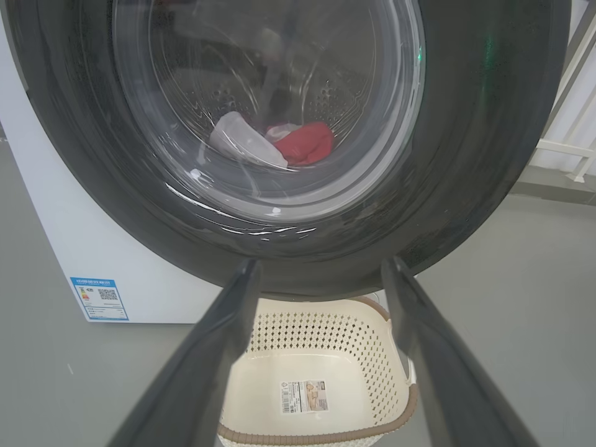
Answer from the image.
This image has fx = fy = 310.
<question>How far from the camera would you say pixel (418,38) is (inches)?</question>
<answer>Around 12.4 in.</answer>
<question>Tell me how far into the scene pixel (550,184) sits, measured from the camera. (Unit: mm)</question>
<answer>Around 1184 mm.</answer>
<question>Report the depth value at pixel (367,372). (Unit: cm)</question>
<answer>Around 52.4 cm.</answer>
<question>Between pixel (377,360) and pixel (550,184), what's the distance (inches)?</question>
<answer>Around 48.4 in.</answer>
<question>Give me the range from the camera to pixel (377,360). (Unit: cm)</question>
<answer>Around 49.9 cm.</answer>
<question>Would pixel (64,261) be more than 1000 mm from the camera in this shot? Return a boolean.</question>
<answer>False</answer>
